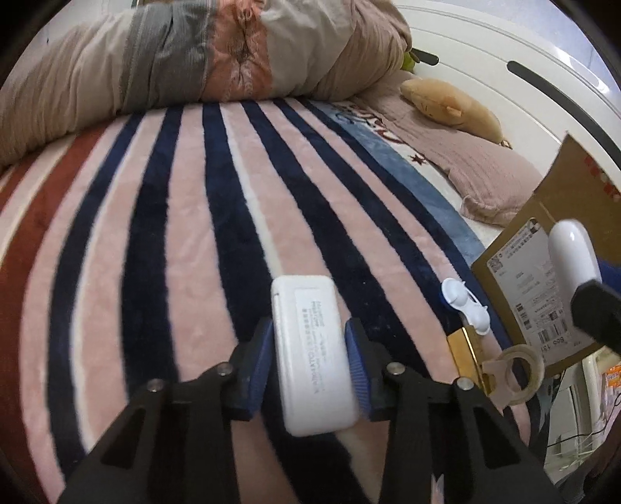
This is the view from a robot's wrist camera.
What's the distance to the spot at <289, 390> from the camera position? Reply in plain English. It's 9.5cm away.
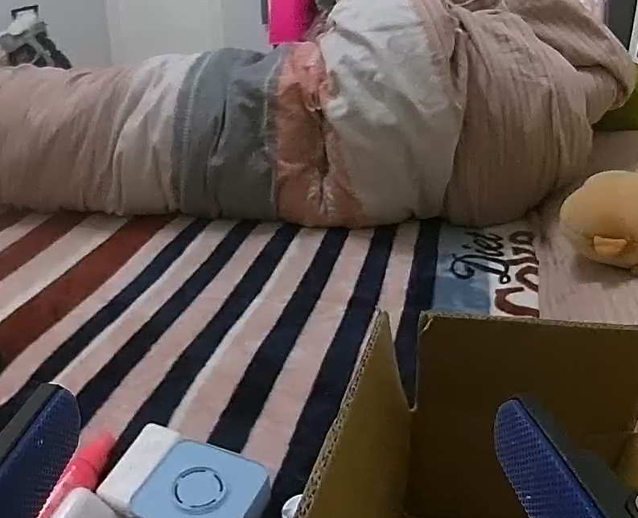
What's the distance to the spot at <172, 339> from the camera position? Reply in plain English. It's 49.8cm away.
